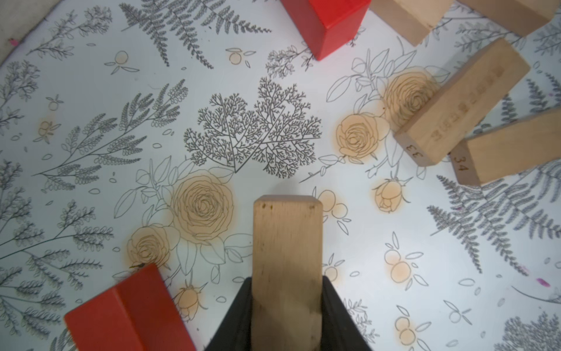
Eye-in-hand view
To face the plain wooden block near 287,217 head-on, the hand should translate 0.2 cm right and 3.6 cm up.
To face the red block near 131,319 head-on, the hand should translate 7.4 cm left and 1.4 cm down.
The estimated depth of the red block near 131,319 from the camera is 9.5 cm.
The z-distance from the camera to the plain wooden block near 287,217 is 8.1 cm.
